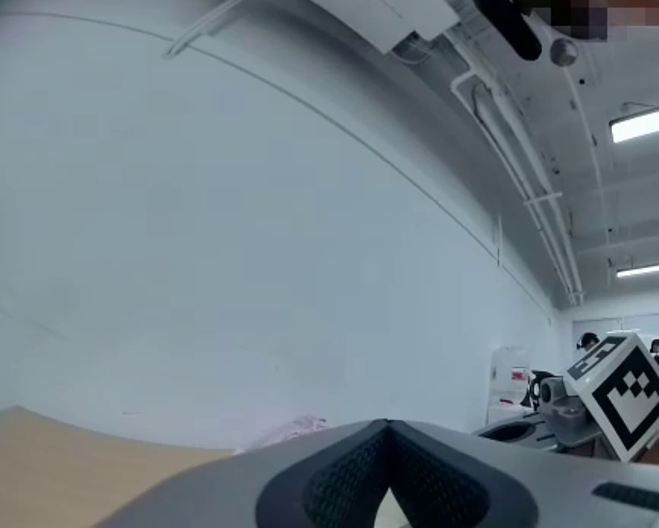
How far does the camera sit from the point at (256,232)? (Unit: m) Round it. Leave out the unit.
0.8
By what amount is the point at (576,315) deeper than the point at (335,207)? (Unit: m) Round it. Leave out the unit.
2.0
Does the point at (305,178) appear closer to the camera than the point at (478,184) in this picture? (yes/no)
Yes
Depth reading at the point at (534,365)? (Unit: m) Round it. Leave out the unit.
2.0
